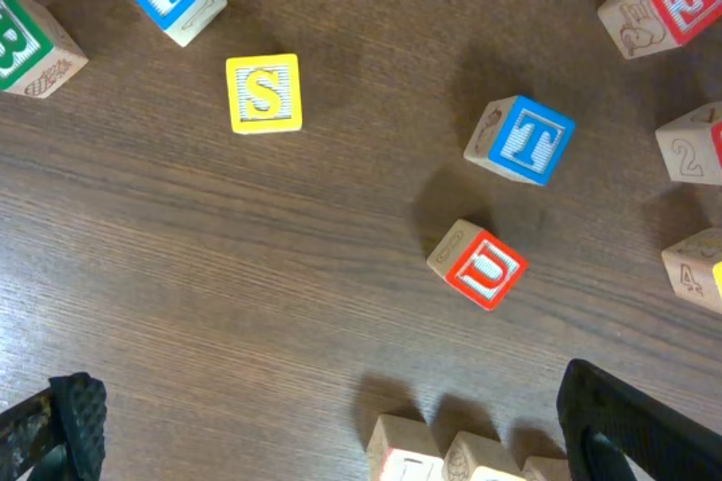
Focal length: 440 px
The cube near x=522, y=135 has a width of 4.0 centimetres.
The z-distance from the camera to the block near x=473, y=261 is 20.2 centimetres.
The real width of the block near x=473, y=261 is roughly 4.1 centimetres.
